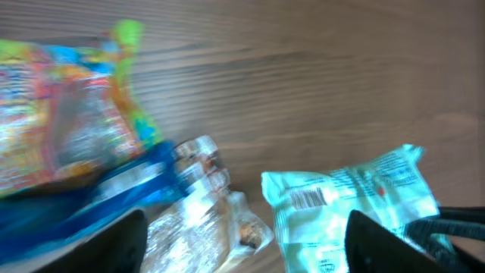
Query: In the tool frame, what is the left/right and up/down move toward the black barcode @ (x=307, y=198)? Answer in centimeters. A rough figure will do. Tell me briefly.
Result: Move 4 cm right and 4 cm down.
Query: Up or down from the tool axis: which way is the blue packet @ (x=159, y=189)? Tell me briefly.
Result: You'd move down.
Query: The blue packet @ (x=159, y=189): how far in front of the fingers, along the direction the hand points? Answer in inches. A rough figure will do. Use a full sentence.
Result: The axial distance from the jaws to the blue packet @ (x=159, y=189) is 4 in.
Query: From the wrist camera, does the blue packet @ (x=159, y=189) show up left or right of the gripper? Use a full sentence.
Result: Horizontally, the blue packet @ (x=159, y=189) is offset from the gripper to the left.
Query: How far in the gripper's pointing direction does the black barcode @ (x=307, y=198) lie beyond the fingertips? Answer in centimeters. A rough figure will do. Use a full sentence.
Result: Moving straight along its axis, the tool tip reaches the level of the black barcode @ (x=307, y=198) after 6 cm.
